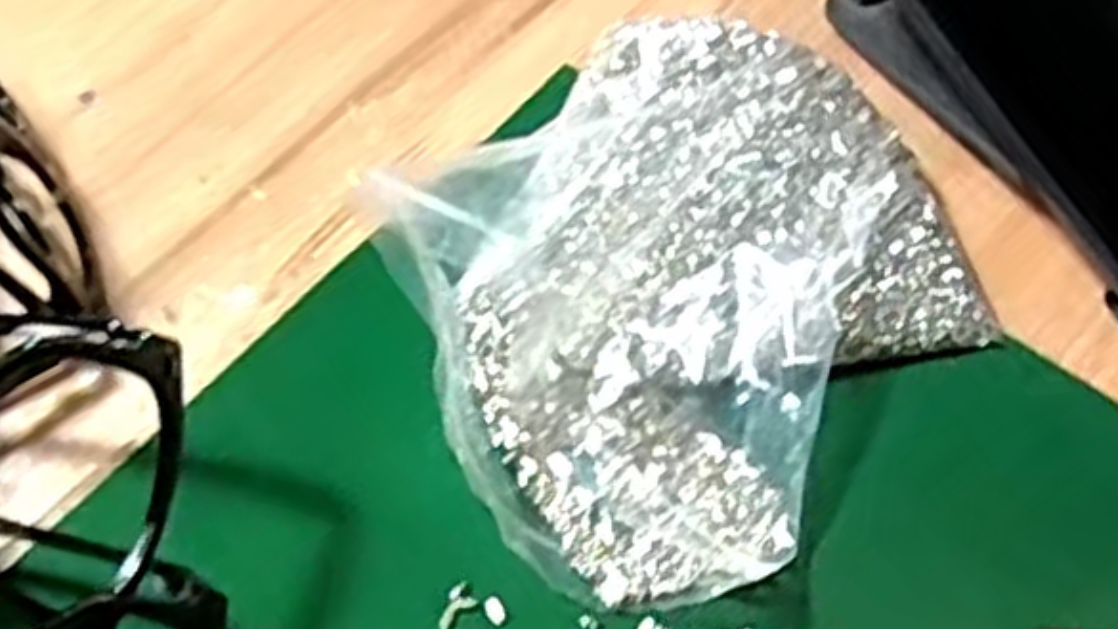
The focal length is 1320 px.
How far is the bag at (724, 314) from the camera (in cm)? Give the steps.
Opposite edges: (452, 452), (919, 164)
True span ≈ 15.5 cm
Apparent span = √((919 - 452)² + (452 - 164)²) = 549 px
Depth = focal length × true span / apparent span = 1320 × 15.5 / 549 = 37.3 cm
